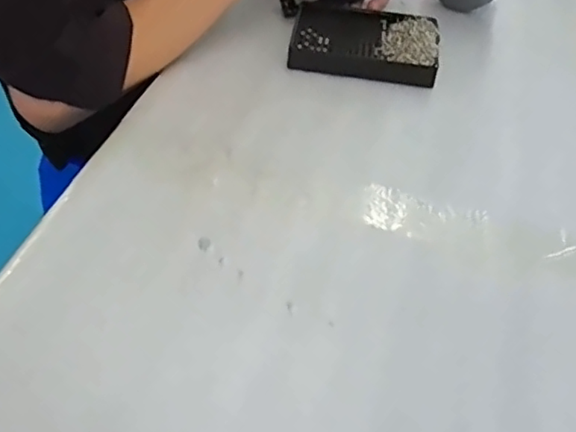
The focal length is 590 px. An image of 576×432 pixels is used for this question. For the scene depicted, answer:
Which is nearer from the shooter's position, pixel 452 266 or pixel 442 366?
pixel 442 366

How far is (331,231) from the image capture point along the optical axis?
0.428 meters

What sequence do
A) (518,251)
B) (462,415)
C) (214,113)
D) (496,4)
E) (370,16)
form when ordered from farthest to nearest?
(496,4) → (370,16) → (214,113) → (518,251) → (462,415)

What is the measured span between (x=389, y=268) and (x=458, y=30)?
0.338m

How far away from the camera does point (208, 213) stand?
433 mm

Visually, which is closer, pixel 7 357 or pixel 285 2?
pixel 7 357

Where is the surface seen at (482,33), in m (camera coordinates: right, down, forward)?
(0.204, -0.192, 0.623)

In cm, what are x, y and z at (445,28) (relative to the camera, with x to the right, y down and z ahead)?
(16.6, -19.8, 62.8)

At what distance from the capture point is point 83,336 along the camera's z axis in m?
0.364

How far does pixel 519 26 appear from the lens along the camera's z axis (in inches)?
24.97

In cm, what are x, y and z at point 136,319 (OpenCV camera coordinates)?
(-9.5, 6.5, 37.2)

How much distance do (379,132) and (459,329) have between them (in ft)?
0.656

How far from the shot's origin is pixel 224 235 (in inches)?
16.66

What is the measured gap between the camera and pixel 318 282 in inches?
15.64

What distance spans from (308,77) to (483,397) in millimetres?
330

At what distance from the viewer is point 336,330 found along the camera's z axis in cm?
37.4

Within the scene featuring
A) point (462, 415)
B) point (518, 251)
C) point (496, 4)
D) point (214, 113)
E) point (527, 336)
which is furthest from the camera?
point (496, 4)

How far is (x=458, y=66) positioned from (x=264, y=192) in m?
0.259

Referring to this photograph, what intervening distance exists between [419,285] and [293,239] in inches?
3.65

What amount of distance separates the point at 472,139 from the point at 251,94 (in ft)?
0.642

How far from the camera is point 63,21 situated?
0.484 m

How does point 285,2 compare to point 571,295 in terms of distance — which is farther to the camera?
point 285,2

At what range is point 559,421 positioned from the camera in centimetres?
33.5
